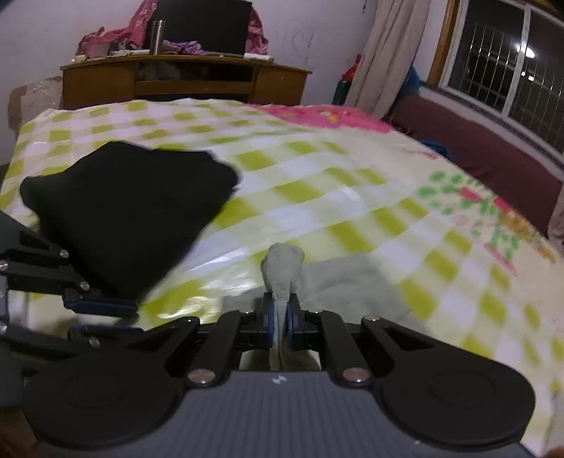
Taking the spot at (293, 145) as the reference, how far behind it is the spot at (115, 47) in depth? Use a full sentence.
Compared with the spot at (293, 145), the spot at (115, 47) is farther from the lens by 29.4 centimetres.
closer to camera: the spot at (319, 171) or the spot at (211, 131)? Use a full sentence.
Comparing how far the spot at (319, 171) and the spot at (211, 131) are from the camera, the nearer is the spot at (319, 171).
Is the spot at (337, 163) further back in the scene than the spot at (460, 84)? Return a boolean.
False
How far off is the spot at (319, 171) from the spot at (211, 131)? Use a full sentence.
Taking depth into account, the spot at (211, 131) and the spot at (319, 171) are 26.9 centimetres apart.
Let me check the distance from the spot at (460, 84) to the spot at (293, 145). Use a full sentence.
The straight-line distance between the spot at (460, 84) and the spot at (293, 145) is 233.0 centimetres.
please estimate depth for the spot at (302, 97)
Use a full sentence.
In this image, the depth of the spot at (302, 97) is roughly 203.2 centimetres.
